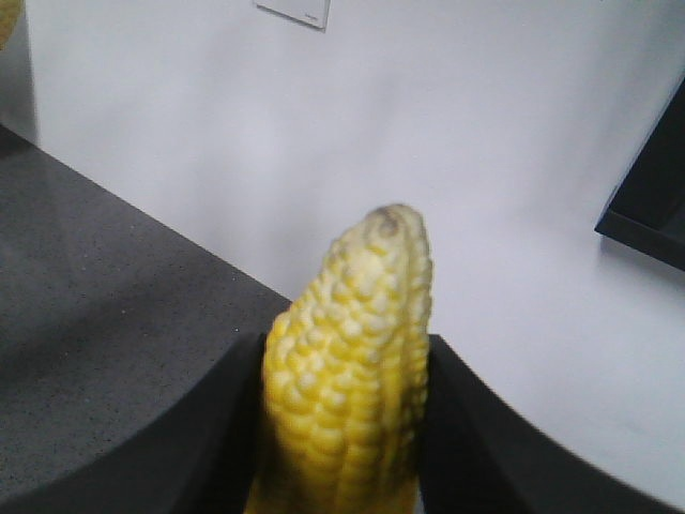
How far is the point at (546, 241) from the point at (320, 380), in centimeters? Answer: Roughly 43.7 centimeters in a straight line.
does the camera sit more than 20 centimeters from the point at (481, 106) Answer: yes
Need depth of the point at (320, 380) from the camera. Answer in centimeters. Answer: 9.4 centimeters from the camera.
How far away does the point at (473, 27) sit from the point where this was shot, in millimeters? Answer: I'd say 449 millimeters.
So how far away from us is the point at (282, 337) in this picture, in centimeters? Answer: About 10.4 centimeters from the camera.
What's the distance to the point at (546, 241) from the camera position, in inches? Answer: Maybe 19.2 inches.
